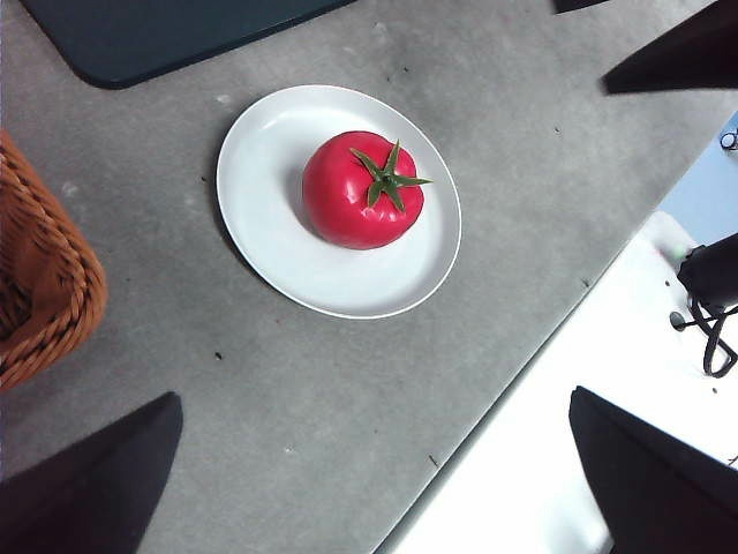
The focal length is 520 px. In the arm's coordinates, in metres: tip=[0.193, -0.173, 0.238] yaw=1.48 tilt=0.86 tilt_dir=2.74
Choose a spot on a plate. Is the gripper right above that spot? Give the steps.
Plate: at (271, 231)
Where the gripper would land: (255, 482)
Gap right in the picture: about -0.007 m, ignoring height (the point only appears right of the landing spot because of the viewpoint)
Gap up in the picture: about 0.161 m
Picture right, in the arm's axes = (cos(yaw), sin(yaw)) = (cos(1.48), sin(1.48)) = (0.091, 0.996)
Picture up, in the arm's axes = (-sin(yaw), cos(yaw)) = (-0.996, 0.091)
Move = gap right * picture right + gap up * picture up = -0.007 * (0.091, 0.996) + 0.161 * (-0.996, 0.091) = (-0.161, 0.008) m
New position = tip + move = (0.193, -0.173) + (-0.161, 0.008) = (0.032, -0.165) m
Length of the move = sqrt((-0.161)^2 + 0.008^2) = 0.161 m
Lined up (within 0.02 m)? 0.161 >= 0.02, so no
